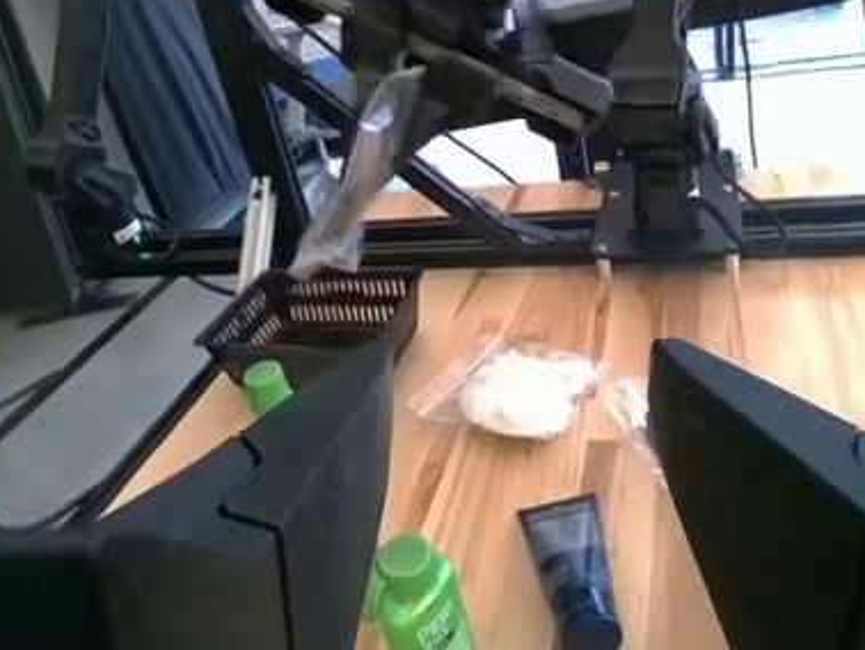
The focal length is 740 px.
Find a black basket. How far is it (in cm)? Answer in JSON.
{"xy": [294, 321], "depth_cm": 64.1}
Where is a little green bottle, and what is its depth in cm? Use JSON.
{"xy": [415, 596], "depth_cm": 29.5}
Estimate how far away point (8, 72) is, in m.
2.467
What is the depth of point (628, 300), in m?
0.599
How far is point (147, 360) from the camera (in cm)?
226.0
